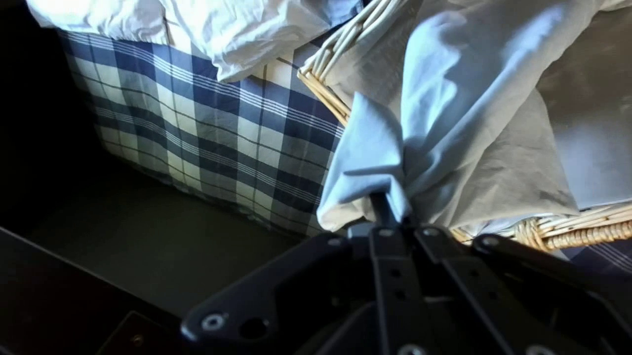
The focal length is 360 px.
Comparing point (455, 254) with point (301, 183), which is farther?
point (301, 183)

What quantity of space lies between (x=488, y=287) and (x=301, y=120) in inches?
39.51

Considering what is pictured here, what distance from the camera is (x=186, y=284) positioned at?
1.32 m

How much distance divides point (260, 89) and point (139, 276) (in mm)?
827

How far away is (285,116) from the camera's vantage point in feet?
3.56

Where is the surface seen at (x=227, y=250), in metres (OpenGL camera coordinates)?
(-0.362, -0.283, -1.427)

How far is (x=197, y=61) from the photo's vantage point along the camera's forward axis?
1069mm

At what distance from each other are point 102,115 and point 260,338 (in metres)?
1.62

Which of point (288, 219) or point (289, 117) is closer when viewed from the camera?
point (289, 117)

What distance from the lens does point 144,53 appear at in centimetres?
113.3

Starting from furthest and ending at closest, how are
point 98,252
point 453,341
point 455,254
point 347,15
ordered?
point 98,252 > point 347,15 > point 455,254 > point 453,341

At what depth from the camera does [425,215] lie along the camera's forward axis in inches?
6.80

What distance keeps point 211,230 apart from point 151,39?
75.2cm

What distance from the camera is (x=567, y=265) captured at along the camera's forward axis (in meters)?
0.11

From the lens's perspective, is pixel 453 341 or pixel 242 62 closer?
pixel 453 341

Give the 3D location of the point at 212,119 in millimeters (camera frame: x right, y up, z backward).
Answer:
(-359, 200, -1212)

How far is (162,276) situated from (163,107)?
2.007ft

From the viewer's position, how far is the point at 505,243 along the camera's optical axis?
0.12 meters

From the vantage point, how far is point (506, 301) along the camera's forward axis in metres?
0.09

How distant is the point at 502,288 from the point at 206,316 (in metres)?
0.07

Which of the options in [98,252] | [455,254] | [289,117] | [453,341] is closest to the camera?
[453,341]

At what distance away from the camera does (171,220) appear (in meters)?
1.48

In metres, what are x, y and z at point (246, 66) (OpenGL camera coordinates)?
(-0.191, 0.293, -0.948)
